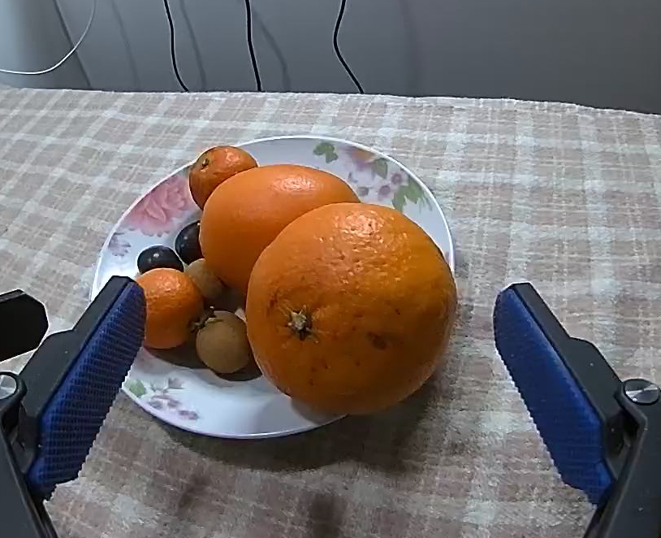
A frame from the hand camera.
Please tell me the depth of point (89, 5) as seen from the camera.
Approx. 55 cm
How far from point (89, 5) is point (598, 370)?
Approx. 70 cm
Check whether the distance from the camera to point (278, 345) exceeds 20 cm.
No
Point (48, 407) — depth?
Approx. 7 cm
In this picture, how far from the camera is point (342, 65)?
Approx. 54 cm
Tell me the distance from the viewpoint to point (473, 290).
Approx. 25 cm
